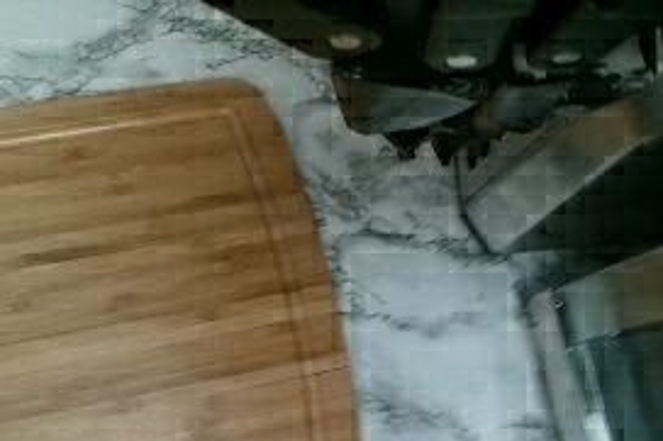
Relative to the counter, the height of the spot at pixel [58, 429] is 1.9 cm.
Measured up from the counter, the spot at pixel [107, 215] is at 1.8 cm.
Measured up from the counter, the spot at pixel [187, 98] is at 1.8 cm.
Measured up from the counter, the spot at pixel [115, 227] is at 1.8 cm.
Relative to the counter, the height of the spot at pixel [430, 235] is 0.0 cm.
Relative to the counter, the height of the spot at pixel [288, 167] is 1.8 cm.
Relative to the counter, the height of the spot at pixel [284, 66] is 0.0 cm.
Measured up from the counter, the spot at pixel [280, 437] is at 1.8 cm.
